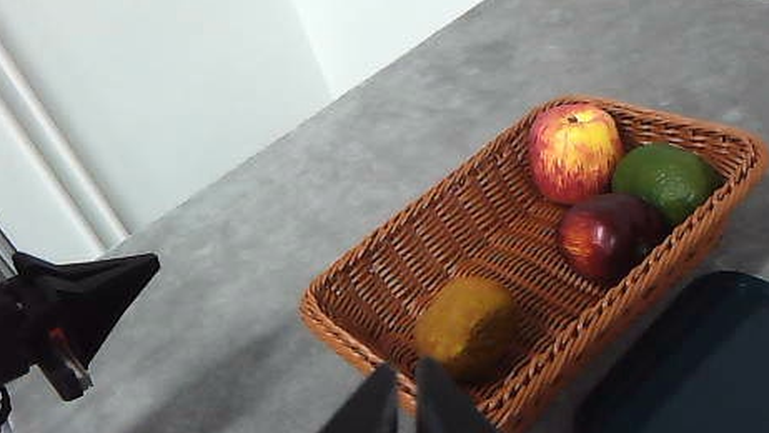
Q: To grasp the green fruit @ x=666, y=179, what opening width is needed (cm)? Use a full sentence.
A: For the green fruit @ x=666, y=179, the width is 6.3 centimeters.
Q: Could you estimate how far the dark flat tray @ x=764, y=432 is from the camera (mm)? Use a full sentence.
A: The estimated depth of the dark flat tray @ x=764, y=432 from the camera is 397 millimeters.
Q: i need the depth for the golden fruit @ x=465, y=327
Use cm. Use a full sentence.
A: From the viewpoint of this photo, the golden fruit @ x=465, y=327 is 46.3 centimeters away.
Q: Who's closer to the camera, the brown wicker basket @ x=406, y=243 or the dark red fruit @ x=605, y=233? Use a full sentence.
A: Depth-wise, of the brown wicker basket @ x=406, y=243 and the dark red fruit @ x=605, y=233, the nearer is the dark red fruit.
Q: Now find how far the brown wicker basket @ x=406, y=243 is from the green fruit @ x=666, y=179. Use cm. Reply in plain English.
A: Straight-line distance, the green fruit @ x=666, y=179 to the brown wicker basket @ x=406, y=243: 18.6 centimeters.
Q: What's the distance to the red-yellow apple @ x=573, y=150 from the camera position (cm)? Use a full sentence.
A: From the lens, the red-yellow apple @ x=573, y=150 is about 54.1 centimeters away.
